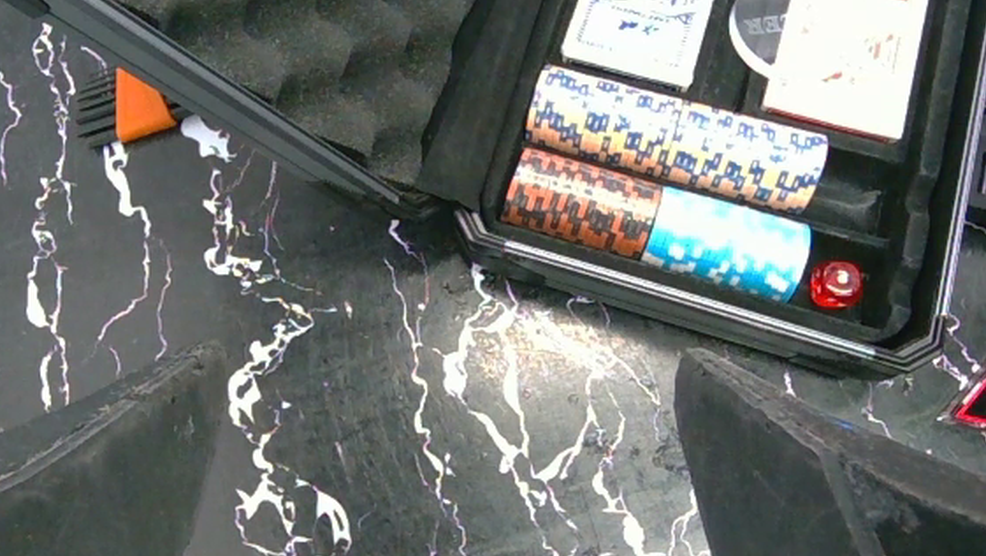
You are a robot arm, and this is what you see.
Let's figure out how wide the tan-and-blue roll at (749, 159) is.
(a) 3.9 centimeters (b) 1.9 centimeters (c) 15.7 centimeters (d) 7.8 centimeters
a
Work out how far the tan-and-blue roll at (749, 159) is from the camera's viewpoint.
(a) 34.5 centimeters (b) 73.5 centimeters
a
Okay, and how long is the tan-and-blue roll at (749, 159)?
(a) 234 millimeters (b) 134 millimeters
b
